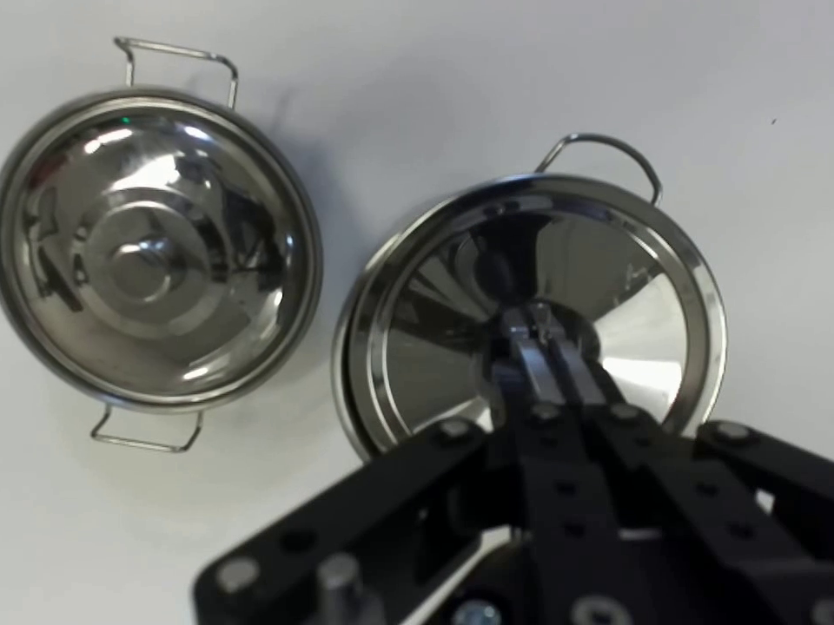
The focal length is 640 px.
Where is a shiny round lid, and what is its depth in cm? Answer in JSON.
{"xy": [157, 248], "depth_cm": 18.6}
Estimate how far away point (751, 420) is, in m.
0.249
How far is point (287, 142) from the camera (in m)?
0.224
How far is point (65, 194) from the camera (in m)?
0.187
